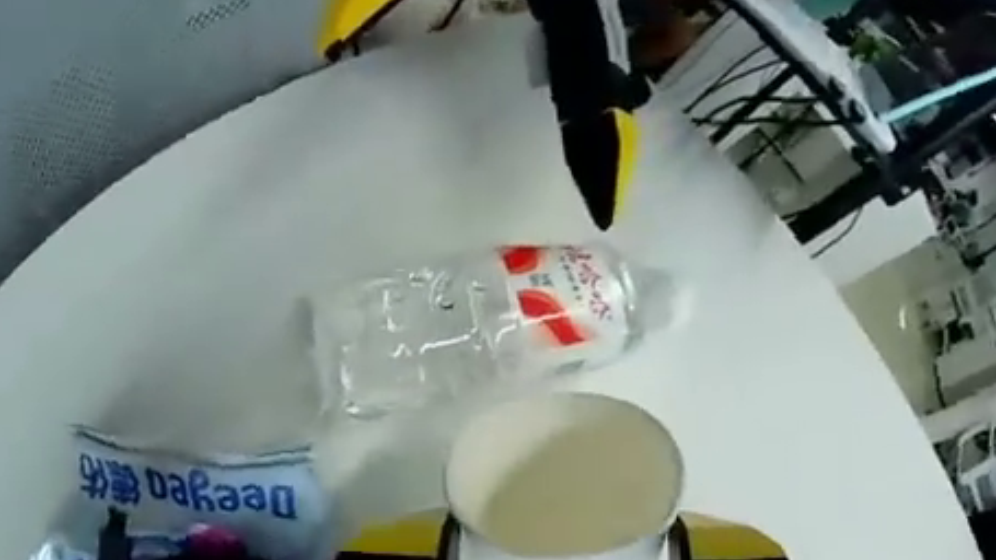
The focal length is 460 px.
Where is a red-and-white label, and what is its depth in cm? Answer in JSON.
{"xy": [568, 294], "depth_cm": 16.9}
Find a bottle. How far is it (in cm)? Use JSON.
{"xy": [524, 311], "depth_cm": 15.7}
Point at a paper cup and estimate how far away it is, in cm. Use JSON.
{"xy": [563, 482], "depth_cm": 10.7}
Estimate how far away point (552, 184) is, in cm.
27.3
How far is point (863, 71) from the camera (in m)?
0.42
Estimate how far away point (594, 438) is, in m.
0.12
